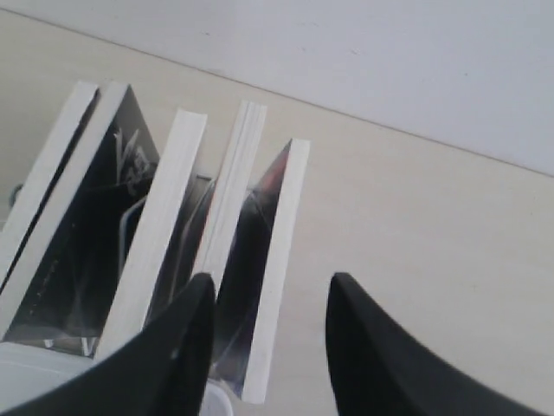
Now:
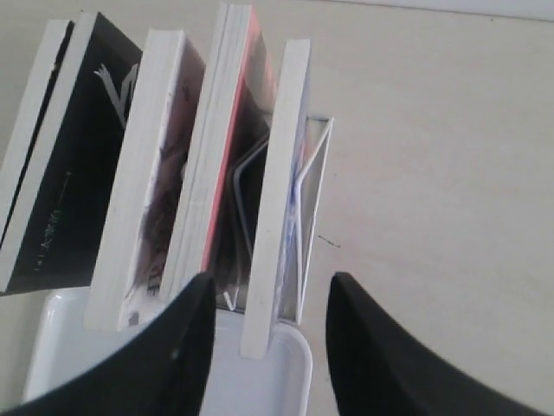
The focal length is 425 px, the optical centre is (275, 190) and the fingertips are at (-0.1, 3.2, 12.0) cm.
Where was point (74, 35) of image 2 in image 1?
[102, 100]
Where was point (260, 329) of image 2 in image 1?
[261, 378]
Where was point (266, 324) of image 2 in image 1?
[266, 374]
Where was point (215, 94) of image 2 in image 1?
[233, 173]
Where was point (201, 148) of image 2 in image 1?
[218, 216]
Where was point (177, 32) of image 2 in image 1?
[203, 116]
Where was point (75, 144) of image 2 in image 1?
[87, 194]
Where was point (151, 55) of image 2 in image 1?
[179, 129]
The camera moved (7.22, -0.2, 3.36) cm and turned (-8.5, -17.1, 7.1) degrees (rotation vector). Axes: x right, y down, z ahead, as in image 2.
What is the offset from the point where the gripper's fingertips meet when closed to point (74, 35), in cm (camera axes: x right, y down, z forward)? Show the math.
In image 1: (102, 100)
Lens distortion: small
Without the rotation = (102, 100) rotated by (8.5, 17.1, -7.1) degrees = (221, 55)
Disparity in x = 221 - 74 = 147 px
Pixels from centre = 221 - 275 = -54 px
Depth = (focal length * move right - pixels from centre * move ahead) / disparity = (425 * 7.22 - (-54) * 3.36) / 147 = (3068.5 - (-181.44)) / 147 = 3249.94 / 147 = 22.1 cm
Right of the camera ~ -10.3 cm
Down from the camera ~ -7.9 cm
Offset = (right, down, depth) - fingertips = (-10.3, -7.9, 22.1) - (-0.1, 3.2, 12.0) = (-10.2, -11.1, 10.1) cm
Between the fingers? no
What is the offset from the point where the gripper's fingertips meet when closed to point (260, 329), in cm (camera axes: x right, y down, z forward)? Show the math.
In image 1: (261, 378)
Lens distortion: small
Without the rotation = (261, 378) rotated by (8.5, 17.1, -7.1) degrees = (407, 305)
Disparity in x = 407 - 260 = 147 px
Pixels from centre = 407 - 275 = 132 px
Depth = (focal length * move right - pixels from centre * move ahead) / disparity = (425 * 7.22 - 132 * 3.36) / 147 = (3068.5 - 443.52) / 147 = 2624.98 / 147 = 17.9 cm
Right of the camera = (x - centre x) * depth / focal length = (260 - 275) * 17.9 / 425 = -0.6 cm
Down from the camera = (y - centre y) * depth / focal length = (329 - 190) * 17.9 / 425 = 5.9 cm
Offset = (right, down, depth) - fingertips = (-0.6, 5.9, 17.9) - (-0.1, 3.2, 12.0) = (-0.5, 2.7, 5.9) cm
Between the fingers? no
